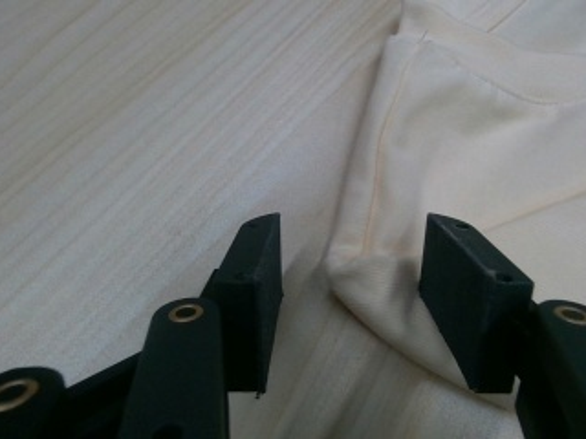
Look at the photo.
Q: What depth does the camera see the spot at pixel (x=475, y=383) at?
A: 1.9 inches B: 2.8 inches
A: B
Q: What depth does the camera see the spot at pixel (x=491, y=187) at?
A: 3.3 inches B: 4.7 inches
A: B
Q: What depth does the camera see the spot at pixel (x=127, y=267) at?
A: 4.5 inches B: 25.7 inches C: 14.3 inches D: 8.0 inches
A: A
Q: What depth does the camera see the spot at pixel (x=341, y=375) at?
A: 1.8 inches B: 8.6 inches C: 4.0 inches
A: C
